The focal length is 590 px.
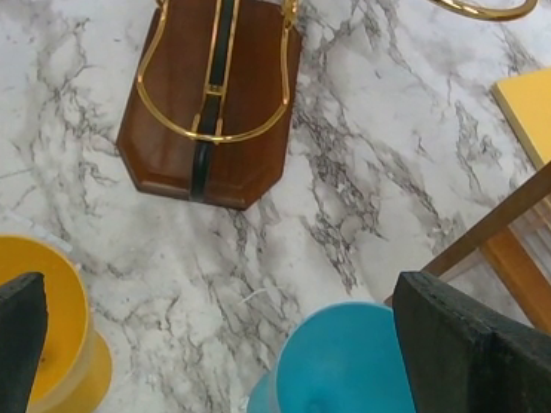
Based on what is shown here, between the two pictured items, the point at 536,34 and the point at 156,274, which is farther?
the point at 536,34

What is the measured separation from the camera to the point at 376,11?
586 millimetres

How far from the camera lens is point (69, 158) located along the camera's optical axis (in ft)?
1.55

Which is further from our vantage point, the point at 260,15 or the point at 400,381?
the point at 260,15

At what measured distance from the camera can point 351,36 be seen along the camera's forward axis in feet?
1.86

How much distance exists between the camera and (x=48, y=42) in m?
0.51

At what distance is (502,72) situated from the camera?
57.8 cm

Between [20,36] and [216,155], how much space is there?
0.21m

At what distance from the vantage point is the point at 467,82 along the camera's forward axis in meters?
0.57

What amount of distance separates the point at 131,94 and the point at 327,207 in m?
0.19

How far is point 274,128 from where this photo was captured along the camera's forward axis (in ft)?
1.63

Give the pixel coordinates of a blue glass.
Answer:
(342, 394)

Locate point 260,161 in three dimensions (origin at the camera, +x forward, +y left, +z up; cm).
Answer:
(47.9, 1.3, 3.7)

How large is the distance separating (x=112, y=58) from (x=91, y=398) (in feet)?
0.96

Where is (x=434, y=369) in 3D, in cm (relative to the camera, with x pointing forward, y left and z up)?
(12.2, -3.3, -3.4)

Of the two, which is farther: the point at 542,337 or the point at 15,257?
the point at 15,257

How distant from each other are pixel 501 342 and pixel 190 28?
0.48 m

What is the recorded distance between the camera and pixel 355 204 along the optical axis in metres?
0.49
